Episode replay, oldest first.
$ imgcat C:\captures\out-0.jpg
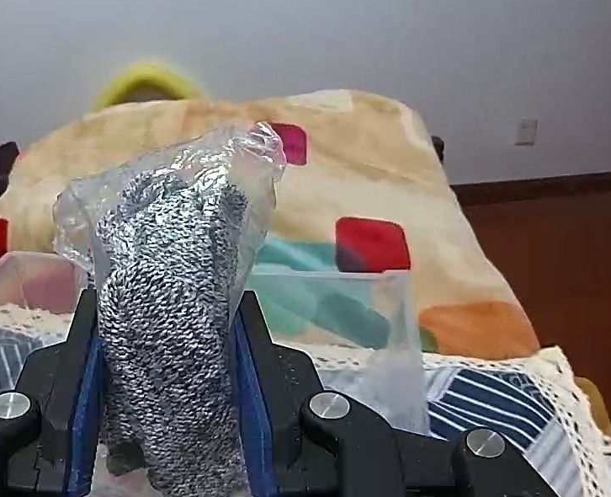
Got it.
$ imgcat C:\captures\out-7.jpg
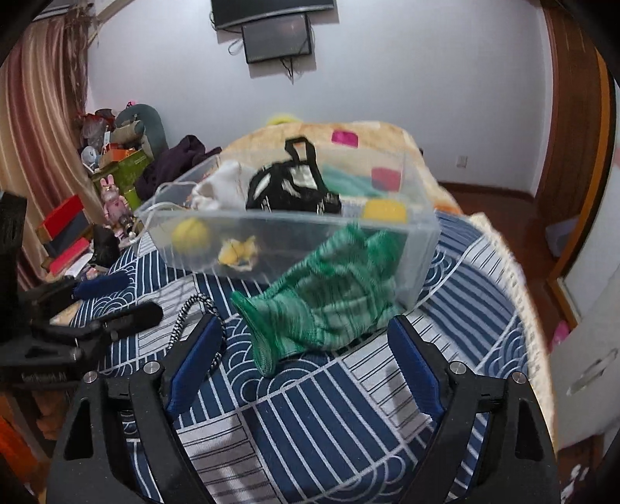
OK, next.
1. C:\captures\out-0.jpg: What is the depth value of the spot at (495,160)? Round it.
6 feet
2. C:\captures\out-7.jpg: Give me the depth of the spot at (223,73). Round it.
4 feet
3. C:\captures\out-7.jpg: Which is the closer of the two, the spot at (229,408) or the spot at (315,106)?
The spot at (229,408)
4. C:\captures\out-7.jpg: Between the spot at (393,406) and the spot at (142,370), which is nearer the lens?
The spot at (142,370)
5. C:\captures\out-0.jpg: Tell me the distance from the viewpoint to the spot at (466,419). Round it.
1 foot
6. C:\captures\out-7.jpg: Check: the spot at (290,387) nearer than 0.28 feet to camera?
No
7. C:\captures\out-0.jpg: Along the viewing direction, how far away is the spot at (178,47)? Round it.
5 feet
